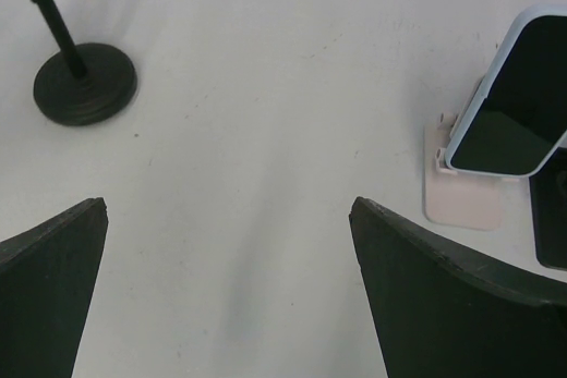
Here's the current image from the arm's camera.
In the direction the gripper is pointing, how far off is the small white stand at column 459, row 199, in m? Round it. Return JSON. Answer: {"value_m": 0.14}
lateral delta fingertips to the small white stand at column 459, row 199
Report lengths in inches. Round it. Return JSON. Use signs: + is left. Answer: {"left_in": -9}
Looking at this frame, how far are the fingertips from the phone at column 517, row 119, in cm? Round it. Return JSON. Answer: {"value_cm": 28}
